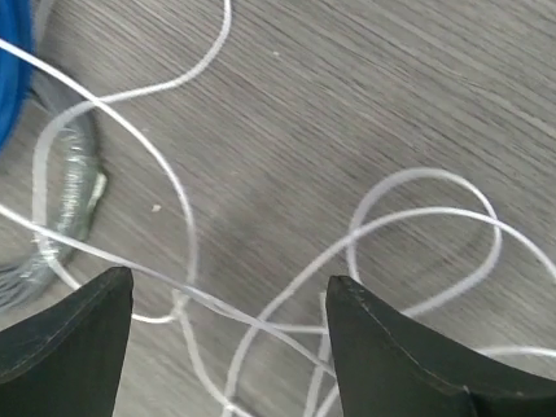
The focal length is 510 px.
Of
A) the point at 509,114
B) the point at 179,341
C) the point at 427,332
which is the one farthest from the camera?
the point at 179,341

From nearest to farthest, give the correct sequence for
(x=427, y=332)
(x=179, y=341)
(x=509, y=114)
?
(x=427, y=332) → (x=509, y=114) → (x=179, y=341)

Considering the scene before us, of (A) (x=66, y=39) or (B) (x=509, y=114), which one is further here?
(A) (x=66, y=39)

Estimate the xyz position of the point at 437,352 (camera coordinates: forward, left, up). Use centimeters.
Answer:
(8.8, -2.7, -2.5)

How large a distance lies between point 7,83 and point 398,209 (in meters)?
0.16

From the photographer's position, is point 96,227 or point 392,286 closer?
point 392,286

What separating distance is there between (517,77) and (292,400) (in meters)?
0.14

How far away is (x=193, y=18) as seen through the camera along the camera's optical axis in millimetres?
205

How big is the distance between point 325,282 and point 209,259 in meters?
0.05

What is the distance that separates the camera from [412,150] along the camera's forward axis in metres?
0.19

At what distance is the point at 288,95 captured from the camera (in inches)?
7.79

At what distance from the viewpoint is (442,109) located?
18.8cm

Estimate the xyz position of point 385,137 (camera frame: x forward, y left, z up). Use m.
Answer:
(0.191, -0.039, 0.026)

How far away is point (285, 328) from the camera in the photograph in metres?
0.20

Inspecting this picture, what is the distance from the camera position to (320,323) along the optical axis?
19.5cm

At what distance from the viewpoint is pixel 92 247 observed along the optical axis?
0.21 meters

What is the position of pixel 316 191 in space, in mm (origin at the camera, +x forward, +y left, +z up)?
(196, -14, 7)

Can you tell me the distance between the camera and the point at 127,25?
0.21 metres

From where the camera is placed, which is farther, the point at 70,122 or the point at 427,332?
the point at 70,122

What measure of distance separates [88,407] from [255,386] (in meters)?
0.10

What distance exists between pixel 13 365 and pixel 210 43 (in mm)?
159

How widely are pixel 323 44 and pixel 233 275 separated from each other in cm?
9.5

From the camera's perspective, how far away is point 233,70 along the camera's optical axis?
202mm
